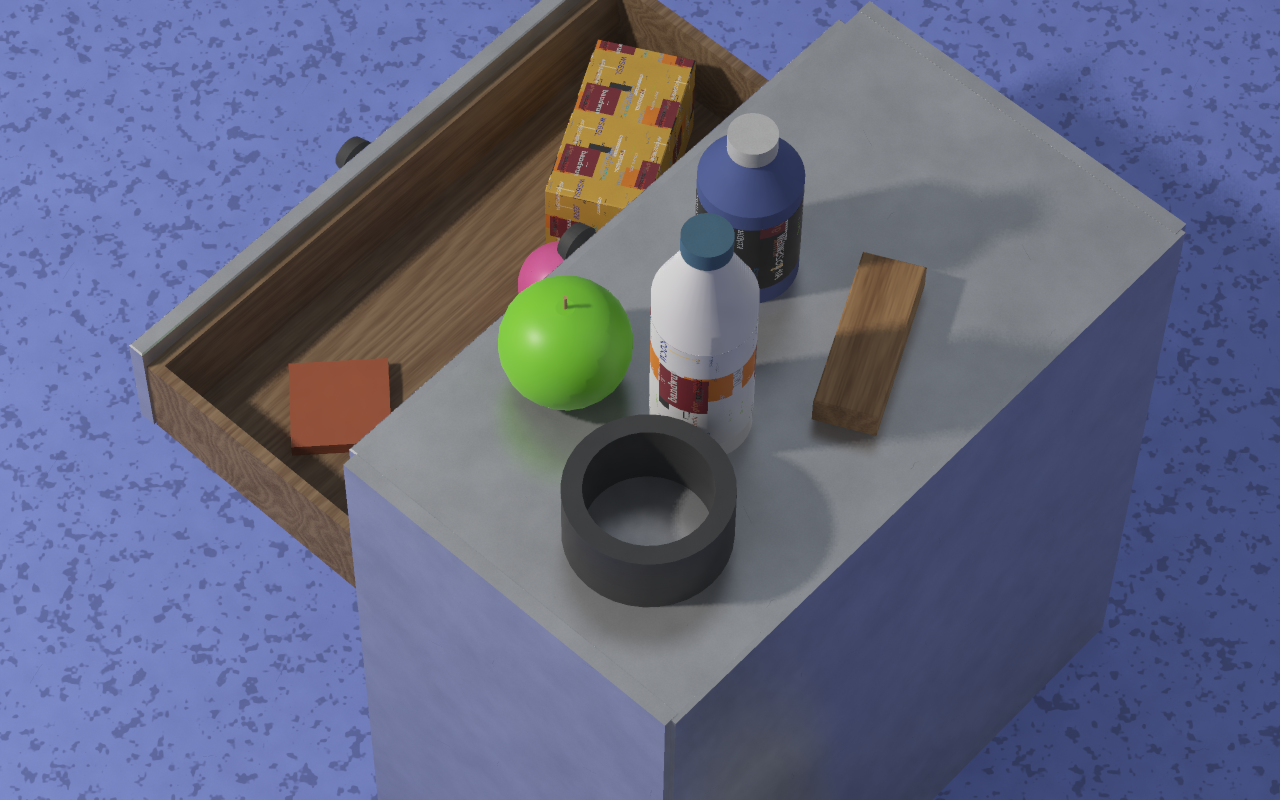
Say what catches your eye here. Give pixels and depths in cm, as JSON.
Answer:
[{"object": "block", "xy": [869, 343], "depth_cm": 236.0}, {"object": "bottle", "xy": [757, 198], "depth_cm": 232.2}]

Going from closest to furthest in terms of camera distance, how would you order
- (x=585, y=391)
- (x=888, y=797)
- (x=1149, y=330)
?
(x=585, y=391)
(x=1149, y=330)
(x=888, y=797)

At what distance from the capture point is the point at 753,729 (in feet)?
7.741

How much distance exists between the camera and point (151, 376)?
2524 mm

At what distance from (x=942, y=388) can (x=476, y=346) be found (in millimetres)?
280

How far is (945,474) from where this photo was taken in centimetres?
235.2

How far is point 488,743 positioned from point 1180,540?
2.108ft

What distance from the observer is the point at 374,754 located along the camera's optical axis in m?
2.636

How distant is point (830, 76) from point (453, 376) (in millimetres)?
322

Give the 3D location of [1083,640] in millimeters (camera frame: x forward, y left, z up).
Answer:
(2818, -313, -170)

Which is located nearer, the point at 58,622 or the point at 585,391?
the point at 585,391

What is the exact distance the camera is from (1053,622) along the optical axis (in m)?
2.729

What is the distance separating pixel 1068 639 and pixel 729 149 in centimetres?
61.8

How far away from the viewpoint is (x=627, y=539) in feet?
7.579

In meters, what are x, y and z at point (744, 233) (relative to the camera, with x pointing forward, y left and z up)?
(2.339, -0.061, 0.097)

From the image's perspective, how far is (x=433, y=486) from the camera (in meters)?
2.329

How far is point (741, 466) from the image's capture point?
2338 millimetres
